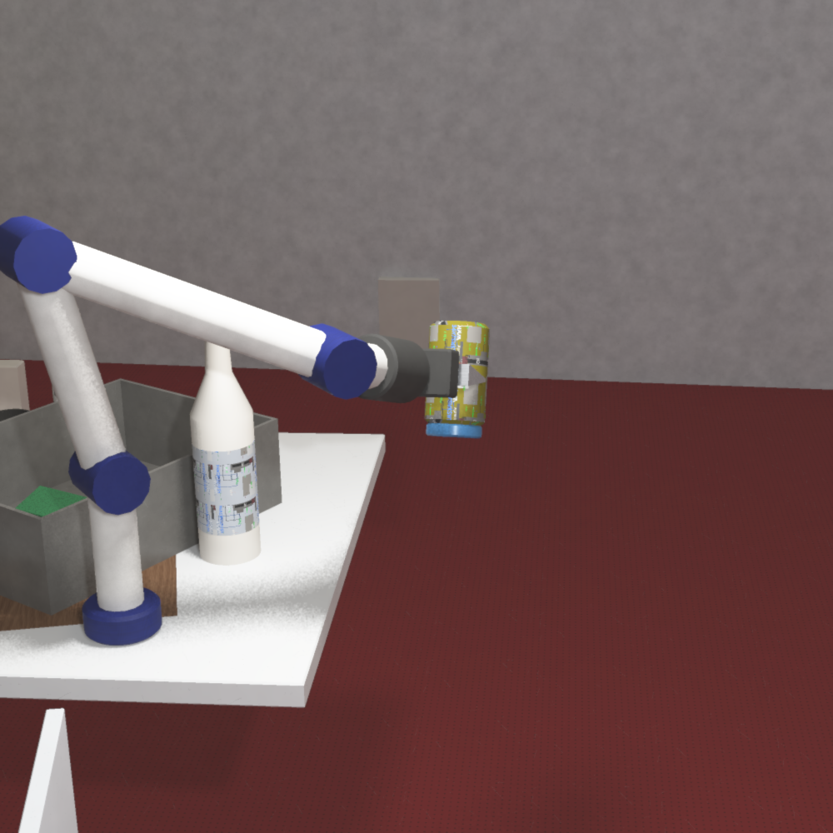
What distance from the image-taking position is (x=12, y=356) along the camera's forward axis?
5.459 meters

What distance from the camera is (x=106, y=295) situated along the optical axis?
62.61 inches

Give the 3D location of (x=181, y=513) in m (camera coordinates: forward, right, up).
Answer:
(1.943, -0.293, -0.121)

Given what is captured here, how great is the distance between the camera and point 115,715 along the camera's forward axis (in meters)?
3.188

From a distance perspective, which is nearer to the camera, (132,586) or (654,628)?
(132,586)

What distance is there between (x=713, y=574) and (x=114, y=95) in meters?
2.577

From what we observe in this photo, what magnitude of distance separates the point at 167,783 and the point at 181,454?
1005 mm

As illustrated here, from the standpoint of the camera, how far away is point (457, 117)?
490.0cm

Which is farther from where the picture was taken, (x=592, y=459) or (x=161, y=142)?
(x=161, y=142)

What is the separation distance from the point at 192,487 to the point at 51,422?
0.973ft

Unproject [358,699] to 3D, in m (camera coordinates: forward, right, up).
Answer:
(3.228, -0.120, -0.584)

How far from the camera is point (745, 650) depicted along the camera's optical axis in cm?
339.1

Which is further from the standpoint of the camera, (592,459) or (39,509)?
(592,459)

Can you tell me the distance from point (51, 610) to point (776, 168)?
349.2cm

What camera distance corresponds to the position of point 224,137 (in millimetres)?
5055

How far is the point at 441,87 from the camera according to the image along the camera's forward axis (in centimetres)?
487.7

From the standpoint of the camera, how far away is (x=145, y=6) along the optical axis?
4953 millimetres
